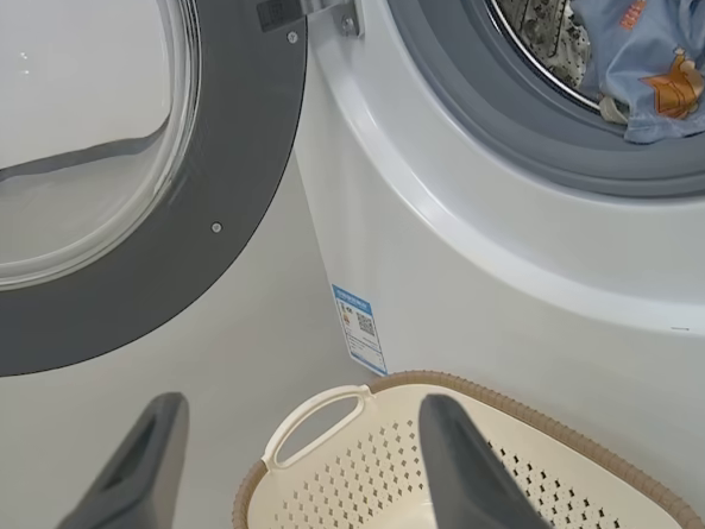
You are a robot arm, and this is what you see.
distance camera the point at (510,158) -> Approximately 15.7in.
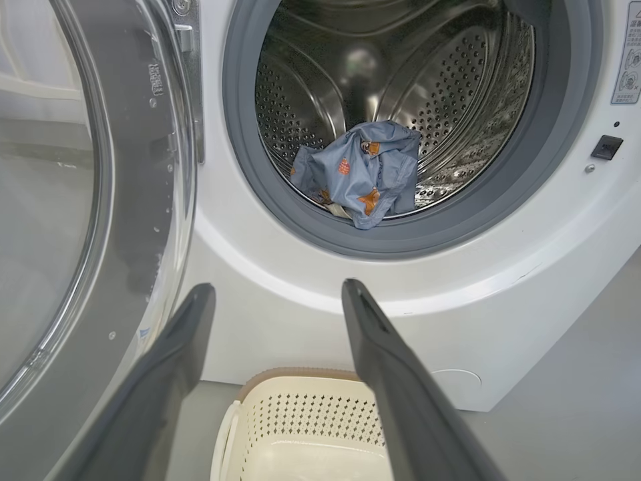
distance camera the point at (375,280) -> Approximately 15.9in.
